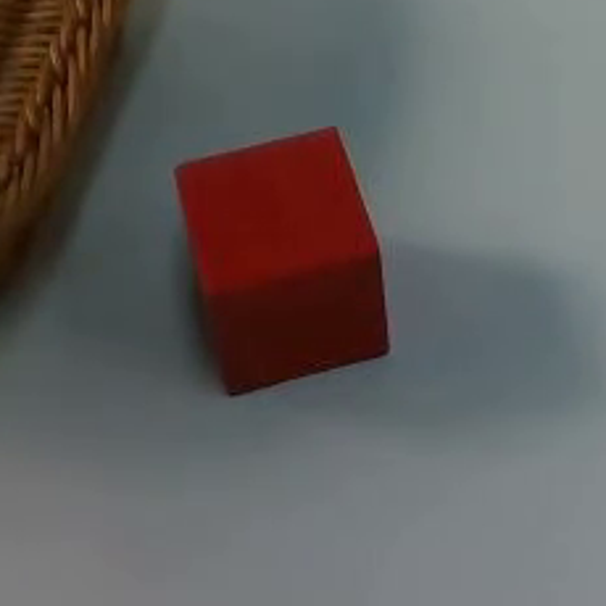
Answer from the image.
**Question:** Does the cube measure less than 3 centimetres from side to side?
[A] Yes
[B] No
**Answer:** B

